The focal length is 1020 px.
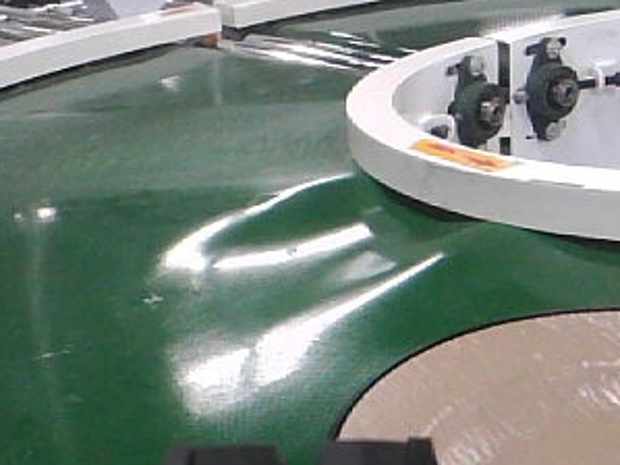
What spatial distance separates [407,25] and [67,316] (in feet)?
2.747

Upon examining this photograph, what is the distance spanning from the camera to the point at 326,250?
25.33 inches

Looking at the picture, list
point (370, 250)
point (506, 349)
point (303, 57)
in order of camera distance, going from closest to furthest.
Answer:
point (506, 349) < point (370, 250) < point (303, 57)

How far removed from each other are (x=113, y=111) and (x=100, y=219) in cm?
32.1

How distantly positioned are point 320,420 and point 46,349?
175 millimetres

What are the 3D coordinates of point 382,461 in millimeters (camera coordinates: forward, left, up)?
(107, -8, -24)

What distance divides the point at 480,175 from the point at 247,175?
0.736ft

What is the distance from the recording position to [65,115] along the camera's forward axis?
1043 mm

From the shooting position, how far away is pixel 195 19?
1.360 m

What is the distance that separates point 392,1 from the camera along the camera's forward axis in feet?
4.906

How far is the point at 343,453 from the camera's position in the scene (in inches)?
4.22

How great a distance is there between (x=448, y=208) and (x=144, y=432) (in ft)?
0.940

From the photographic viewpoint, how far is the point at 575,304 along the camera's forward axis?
0.540 meters

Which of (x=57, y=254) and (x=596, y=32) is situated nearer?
(x=57, y=254)

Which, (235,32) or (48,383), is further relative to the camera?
(235,32)

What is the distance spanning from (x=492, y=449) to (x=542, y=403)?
0.033 m

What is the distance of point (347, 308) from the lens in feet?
1.844

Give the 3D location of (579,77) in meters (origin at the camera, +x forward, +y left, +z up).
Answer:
(1.059, -0.276, 0.158)

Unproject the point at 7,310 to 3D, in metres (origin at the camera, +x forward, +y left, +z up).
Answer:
(0.601, 0.179, -0.046)

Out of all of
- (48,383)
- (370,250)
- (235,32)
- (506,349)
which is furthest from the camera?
(235,32)

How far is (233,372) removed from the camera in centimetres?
50.6

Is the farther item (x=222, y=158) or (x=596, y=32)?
(x=596, y=32)

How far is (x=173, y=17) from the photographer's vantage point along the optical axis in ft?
4.408
